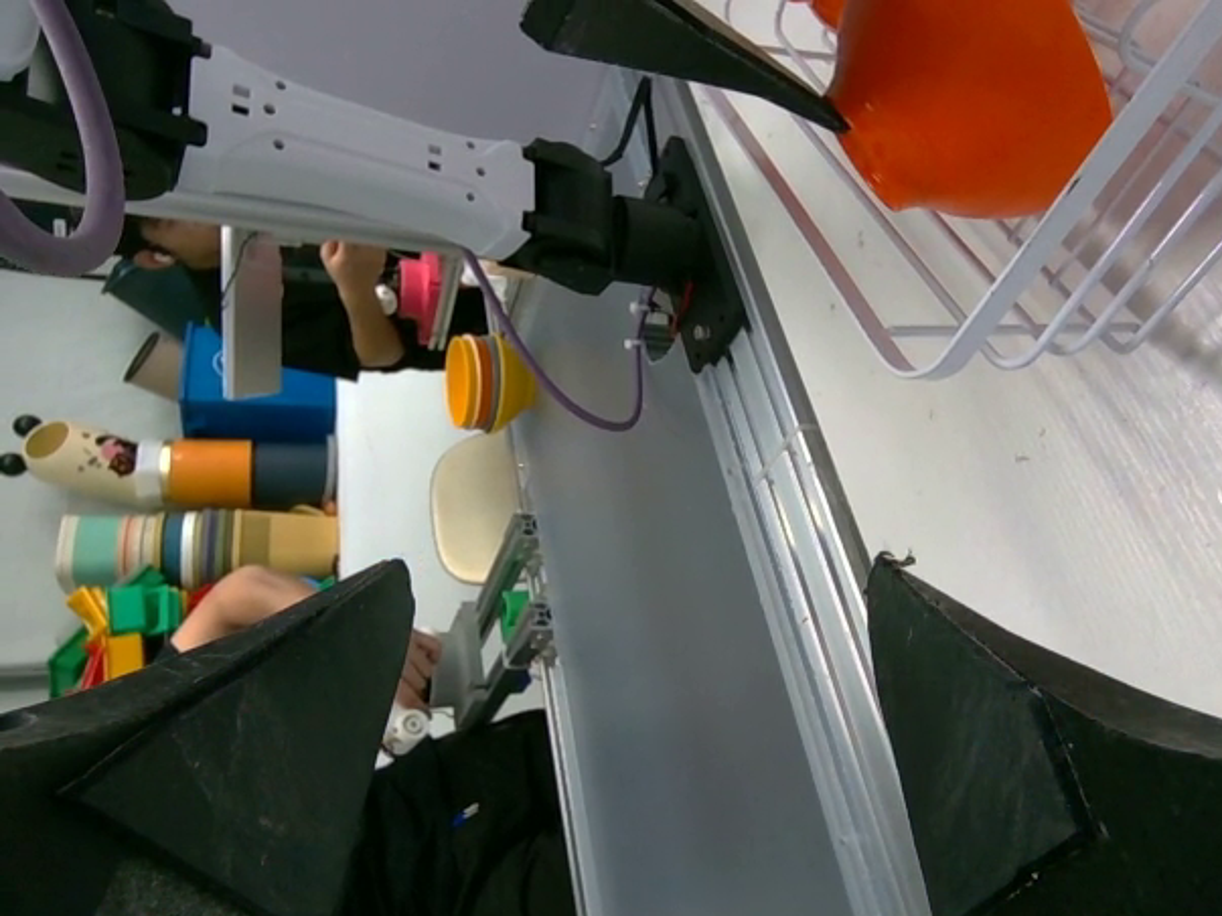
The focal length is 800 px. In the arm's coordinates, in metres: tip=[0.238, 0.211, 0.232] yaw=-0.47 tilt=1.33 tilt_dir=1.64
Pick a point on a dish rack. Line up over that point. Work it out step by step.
Dish rack: at (1164, 242)
Where the gripper would land: right of the picture
Gap right in the picture ≈ -0.029 m
Gap up in the picture ≈ 0.117 m
Picture right, in the arm's axes = (cos(yaw), sin(yaw)) = (cos(-0.47), sin(-0.47)) = (0.892, -0.453)
Picture up, in the arm's axes = (-sin(yaw), cos(yaw)) = (0.453, 0.892)
Move = gap right × picture right + gap up × picture up = -0.029 × (0.892, -0.453) + 0.117 × (0.453, 0.892) = (0.027, 0.118) m
Target = tip + move = (0.238, 0.211) + (0.027, 0.118) = (0.265, 0.329) m
Length of the move = √(0.027² + 0.118²) = 0.121 m
Lined up before moving (within 0.02 m)? 0.121 ≥ 0.02, so no
